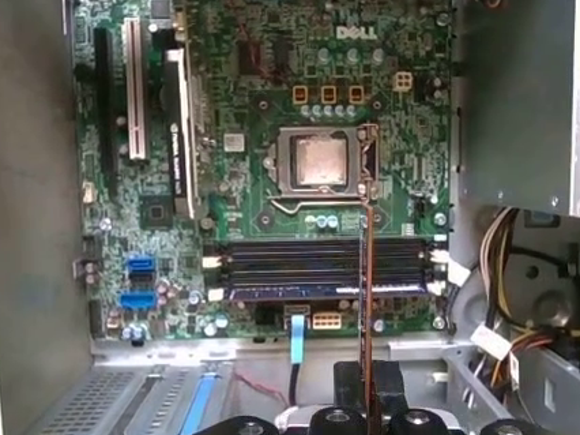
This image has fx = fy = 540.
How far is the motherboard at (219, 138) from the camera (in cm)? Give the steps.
Real span ≈ 24.3 cm
Edge pixels: (79, 140), (448, 135)
Span in the image = √((448 − 79)² + (140 − 135)²) = 369 px
Distance = focal length × real span ÷ span in the image = 540 × 24.3 ÷ 369 = 35.6 cm
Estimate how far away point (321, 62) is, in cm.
35.2
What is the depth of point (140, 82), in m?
0.331
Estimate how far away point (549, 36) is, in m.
0.240
